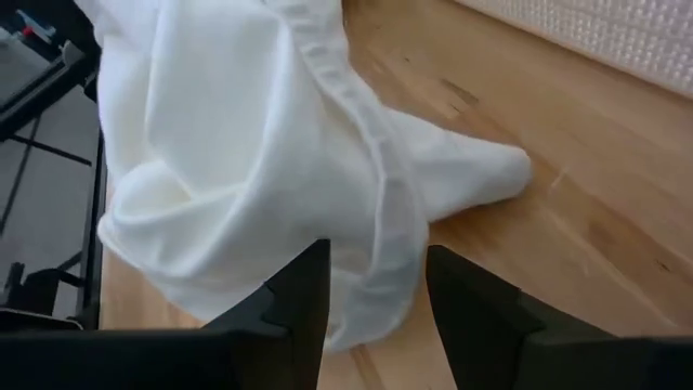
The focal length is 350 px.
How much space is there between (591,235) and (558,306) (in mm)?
28

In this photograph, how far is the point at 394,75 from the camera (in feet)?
0.685

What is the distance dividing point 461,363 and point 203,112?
0.110 m

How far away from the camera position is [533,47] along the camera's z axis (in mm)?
174

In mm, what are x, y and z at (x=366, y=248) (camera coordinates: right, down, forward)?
(6, 17, 116)

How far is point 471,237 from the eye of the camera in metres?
0.139

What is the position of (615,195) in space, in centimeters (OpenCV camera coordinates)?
(9.6, -0.1, 12.4)

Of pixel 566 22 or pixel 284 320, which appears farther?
pixel 566 22

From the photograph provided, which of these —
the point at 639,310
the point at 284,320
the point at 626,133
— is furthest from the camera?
the point at 626,133

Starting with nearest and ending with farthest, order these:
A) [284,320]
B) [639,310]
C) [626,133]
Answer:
1. [284,320]
2. [639,310]
3. [626,133]

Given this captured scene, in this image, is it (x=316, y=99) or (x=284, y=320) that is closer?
(x=284, y=320)

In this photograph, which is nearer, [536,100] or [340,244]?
[340,244]

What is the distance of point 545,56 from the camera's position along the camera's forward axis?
0.168 metres

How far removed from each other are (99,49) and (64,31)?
3.6 centimetres

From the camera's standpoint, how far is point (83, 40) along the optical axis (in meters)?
0.431

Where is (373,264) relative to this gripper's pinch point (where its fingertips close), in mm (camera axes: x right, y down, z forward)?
(-2, 3, 3)

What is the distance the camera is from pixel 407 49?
0.217 m

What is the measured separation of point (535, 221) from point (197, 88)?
0.131m

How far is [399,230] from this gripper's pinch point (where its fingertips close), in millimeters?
10

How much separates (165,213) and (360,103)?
7.3 centimetres

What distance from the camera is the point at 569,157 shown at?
13.8cm

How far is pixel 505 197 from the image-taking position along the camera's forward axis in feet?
0.445

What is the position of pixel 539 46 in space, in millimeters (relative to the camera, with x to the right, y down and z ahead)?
(96, -75, 173)

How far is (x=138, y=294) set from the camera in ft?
0.671

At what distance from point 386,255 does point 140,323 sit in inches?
6.23

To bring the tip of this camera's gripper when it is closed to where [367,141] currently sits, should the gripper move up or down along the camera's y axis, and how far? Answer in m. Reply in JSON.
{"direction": "up", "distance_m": 0.036}

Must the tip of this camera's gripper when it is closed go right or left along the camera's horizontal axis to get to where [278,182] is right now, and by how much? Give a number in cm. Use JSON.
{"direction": "left", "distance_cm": 3.1}
